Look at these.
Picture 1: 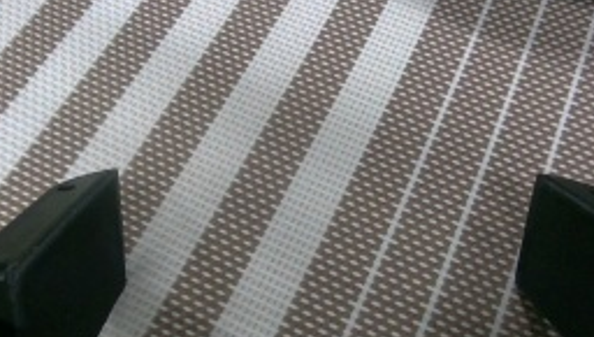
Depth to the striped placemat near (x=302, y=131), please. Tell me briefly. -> 11.5cm.
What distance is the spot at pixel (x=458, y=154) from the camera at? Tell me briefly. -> It's roughly 11.4cm from the lens.
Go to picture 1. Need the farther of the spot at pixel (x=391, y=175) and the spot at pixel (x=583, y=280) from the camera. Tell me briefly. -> The more distant is the spot at pixel (x=391, y=175).
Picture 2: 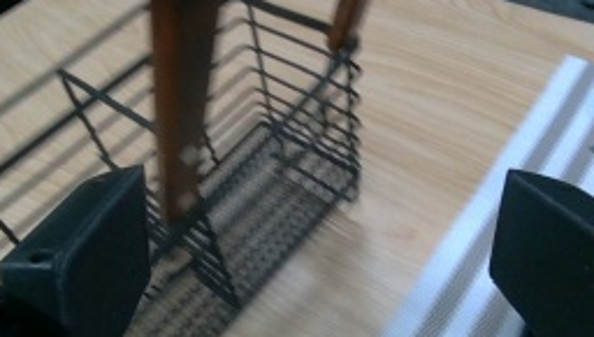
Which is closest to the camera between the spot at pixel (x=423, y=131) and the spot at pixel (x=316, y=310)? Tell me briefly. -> The nearer one is the spot at pixel (x=316, y=310).
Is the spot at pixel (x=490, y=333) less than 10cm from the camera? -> Nope.
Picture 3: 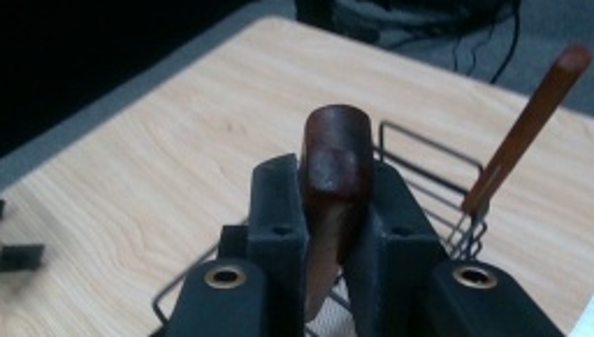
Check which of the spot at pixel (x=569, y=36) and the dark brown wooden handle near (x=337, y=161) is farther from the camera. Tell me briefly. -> The spot at pixel (x=569, y=36) is the farther one.
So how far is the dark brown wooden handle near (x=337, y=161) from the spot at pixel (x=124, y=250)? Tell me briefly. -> Straight line: 40.2cm.
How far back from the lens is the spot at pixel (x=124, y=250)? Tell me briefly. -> Approximately 44.5cm.
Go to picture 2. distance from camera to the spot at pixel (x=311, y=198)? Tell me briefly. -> Somewhere near 33.1cm.
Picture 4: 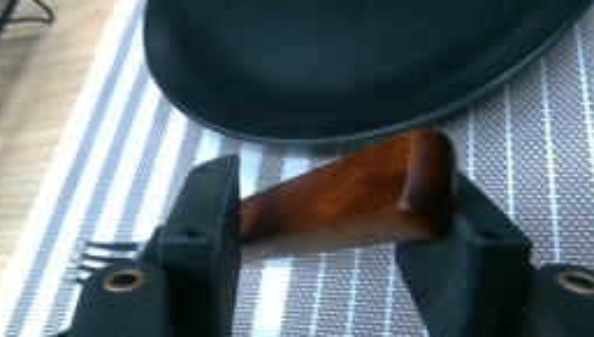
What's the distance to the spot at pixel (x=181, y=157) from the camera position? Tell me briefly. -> Roughly 23.7cm.
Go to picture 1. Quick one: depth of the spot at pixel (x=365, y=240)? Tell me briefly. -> 10.5cm or so.
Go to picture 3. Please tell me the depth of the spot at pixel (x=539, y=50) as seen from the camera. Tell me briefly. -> Depth: 159.1cm.
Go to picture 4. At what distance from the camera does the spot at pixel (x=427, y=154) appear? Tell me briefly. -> I'd estimate 8.5cm.
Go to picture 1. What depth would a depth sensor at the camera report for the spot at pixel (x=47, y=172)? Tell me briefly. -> Approximately 10.9cm.
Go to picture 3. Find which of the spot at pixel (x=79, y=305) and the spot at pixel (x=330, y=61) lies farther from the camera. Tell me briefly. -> That would be the spot at pixel (x=330, y=61).
